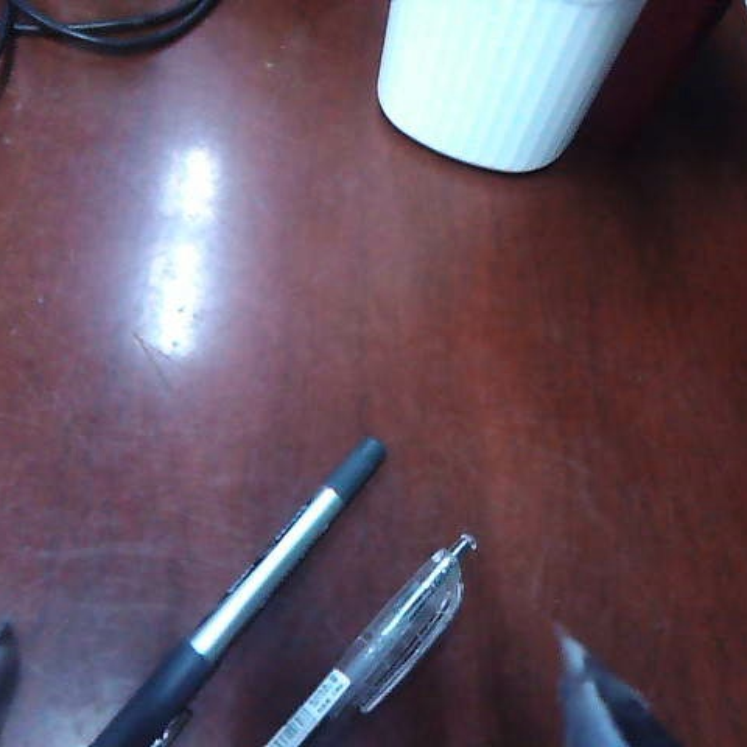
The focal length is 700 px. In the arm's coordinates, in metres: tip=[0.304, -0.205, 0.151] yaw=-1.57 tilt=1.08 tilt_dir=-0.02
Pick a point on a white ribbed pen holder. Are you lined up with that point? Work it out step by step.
White ribbed pen holder: pixel (508, 77)
Spot straight below the gripper: (296, 740)
Offset right in the image: about 0.062 m
Offset up in the image: about 0.210 m
Image right, in the arm's axes = (cos(yaw), sin(yaw)) = (cos(-1.57), sin(-1.57)) = (0.001, -1.000)
Image up, in the arm's axes = (-sin(yaw), cos(yaw)) = (1.000, 0.001)
Move = offset right * image right + offset up * image up = 0.062 * (0.001, -1.000) + 0.210 * (1.000, 0.001) = (0.210, -0.062) m
New position = tip + move = (0.304, -0.205) + (0.210, -0.062) = (0.514, -0.267) m
Distance to move = sqrt(0.210^2 + (-0.062)^2) = 0.219 m
Lined up (within 0.02 m)? 0.219 >= 0.02, so no
